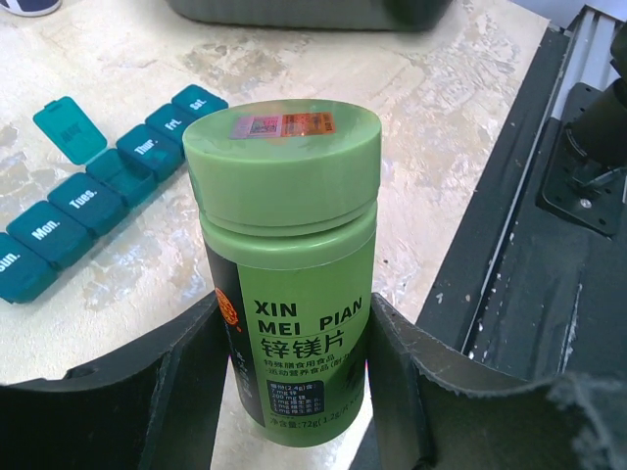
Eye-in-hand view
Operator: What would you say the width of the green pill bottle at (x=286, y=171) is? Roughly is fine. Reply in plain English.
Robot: The span of the green pill bottle at (x=286, y=171) from edge to edge is 4 cm.
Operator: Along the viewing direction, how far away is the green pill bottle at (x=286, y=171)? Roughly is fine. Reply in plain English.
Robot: From the lens, the green pill bottle at (x=286, y=171) is about 8 cm away.
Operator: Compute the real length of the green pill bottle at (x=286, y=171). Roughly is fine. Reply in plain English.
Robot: Taking its longest dimension, the green pill bottle at (x=286, y=171) measures about 11 cm.
